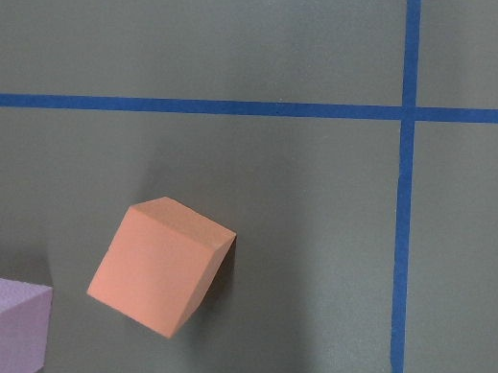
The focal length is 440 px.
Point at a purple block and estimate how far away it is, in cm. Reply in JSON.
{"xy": [24, 302], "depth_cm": 31.0}
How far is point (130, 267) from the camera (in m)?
0.270
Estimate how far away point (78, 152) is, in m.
0.339
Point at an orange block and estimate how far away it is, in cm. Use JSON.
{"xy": [165, 255], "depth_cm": 27.0}
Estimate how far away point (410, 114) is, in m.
0.323
